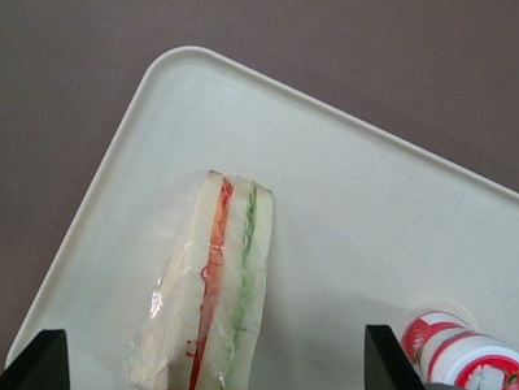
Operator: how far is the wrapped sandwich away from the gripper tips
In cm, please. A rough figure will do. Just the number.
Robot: 9
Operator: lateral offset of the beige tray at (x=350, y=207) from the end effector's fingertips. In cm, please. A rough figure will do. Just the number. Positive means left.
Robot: -8
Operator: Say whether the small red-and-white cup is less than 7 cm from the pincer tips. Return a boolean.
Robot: false
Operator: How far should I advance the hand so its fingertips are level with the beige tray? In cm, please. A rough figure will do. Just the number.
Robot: 17
